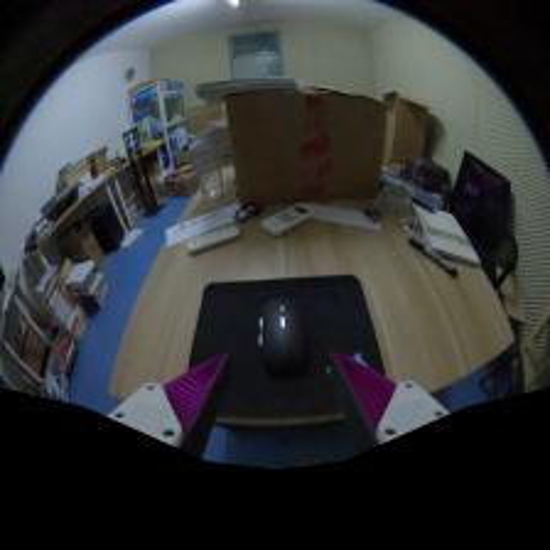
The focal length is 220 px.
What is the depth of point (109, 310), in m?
1.239
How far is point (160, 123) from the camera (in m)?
2.275
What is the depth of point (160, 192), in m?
2.499
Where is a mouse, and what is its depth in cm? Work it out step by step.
Location: (281, 322)
Edges: (261, 339), (305, 335)
Size in the image = sqrt((305 - 261)^2 + (339 - 335)^2) = 44 px
Physical size: about 5.3 cm
Distance = focal length * physical size / size in the image = 220 * 5.3 / 44 = 26.5 cm
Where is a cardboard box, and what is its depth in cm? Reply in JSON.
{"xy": [288, 146], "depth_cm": 44.0}
